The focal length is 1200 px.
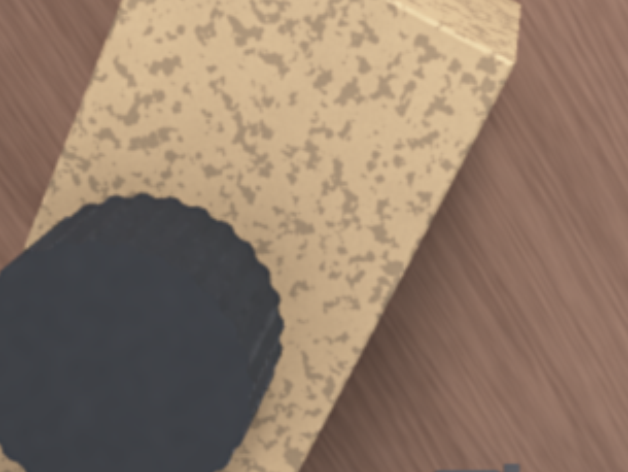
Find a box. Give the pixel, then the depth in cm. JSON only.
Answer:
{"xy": [285, 141], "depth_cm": 23.4}

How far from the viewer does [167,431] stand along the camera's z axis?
8.87 inches

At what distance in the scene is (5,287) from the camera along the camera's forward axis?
0.221 meters

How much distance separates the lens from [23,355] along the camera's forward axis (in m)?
0.225

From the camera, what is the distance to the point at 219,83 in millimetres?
232

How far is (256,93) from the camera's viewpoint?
232 mm

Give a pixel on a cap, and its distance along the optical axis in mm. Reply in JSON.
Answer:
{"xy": [126, 351], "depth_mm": 221}
